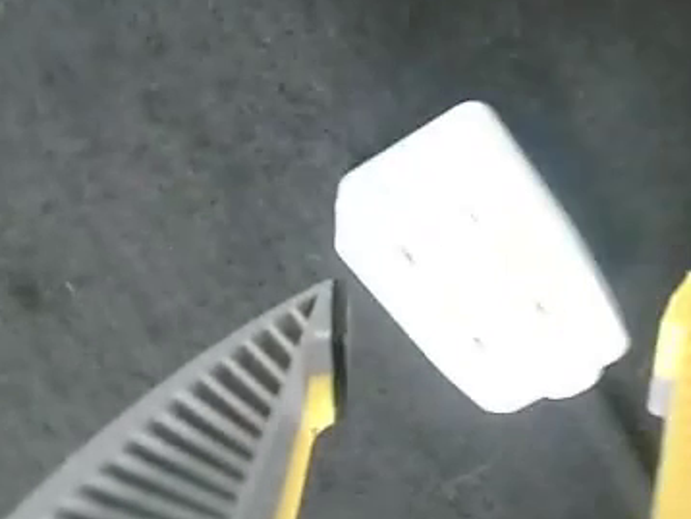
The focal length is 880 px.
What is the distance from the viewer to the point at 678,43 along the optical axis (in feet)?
0.44

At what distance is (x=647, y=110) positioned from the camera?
14.0 cm

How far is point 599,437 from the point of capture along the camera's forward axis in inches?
7.06

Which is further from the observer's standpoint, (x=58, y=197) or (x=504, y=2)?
(x=58, y=197)

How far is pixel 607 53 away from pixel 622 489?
97mm

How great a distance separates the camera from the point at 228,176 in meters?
0.15

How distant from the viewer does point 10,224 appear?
0.16m

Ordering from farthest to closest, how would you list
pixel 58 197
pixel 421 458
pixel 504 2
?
pixel 421 458 → pixel 58 197 → pixel 504 2

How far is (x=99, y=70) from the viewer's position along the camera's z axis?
0.459 ft

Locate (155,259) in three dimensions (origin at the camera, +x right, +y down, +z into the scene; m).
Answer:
(-0.034, 0.000, 0.160)

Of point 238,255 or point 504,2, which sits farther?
point 238,255

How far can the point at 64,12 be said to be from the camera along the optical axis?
13.5cm

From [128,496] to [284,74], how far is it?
0.07 metres

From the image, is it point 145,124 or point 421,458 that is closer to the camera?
point 145,124

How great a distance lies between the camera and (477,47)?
0.14 metres

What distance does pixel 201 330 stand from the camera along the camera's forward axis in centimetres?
16.8

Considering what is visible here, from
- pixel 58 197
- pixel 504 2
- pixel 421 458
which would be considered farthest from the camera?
pixel 421 458

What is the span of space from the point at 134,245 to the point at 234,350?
5.4cm

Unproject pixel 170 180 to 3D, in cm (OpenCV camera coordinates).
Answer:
(-3.0, -1.4, 15.1)

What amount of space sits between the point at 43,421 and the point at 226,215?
0.06m

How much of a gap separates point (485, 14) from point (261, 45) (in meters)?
0.04

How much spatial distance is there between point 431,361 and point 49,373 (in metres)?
0.07

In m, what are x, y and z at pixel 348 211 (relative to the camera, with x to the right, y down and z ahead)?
(0.000, -0.008, 0.146)
